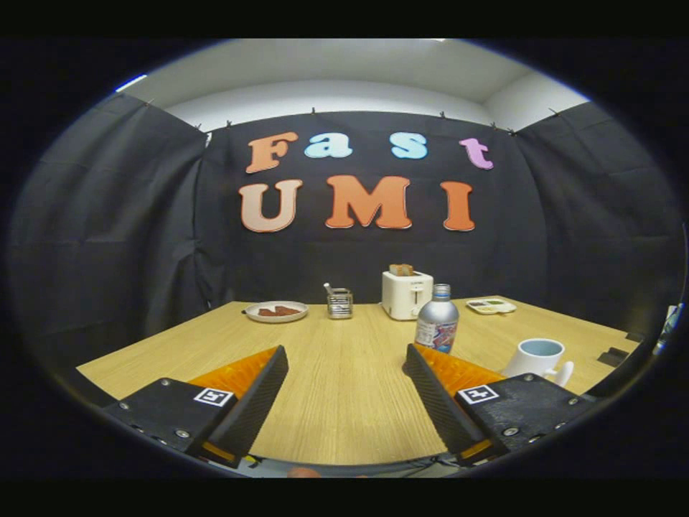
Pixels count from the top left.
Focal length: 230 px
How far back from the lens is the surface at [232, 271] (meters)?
0.945 meters.
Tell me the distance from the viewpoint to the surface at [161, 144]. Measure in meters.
0.699 meters.
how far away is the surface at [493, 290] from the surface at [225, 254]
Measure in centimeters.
116.5 centimeters.
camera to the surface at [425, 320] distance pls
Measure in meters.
0.300 meters.
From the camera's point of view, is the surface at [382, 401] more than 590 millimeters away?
No.
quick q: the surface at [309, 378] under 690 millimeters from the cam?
Yes.
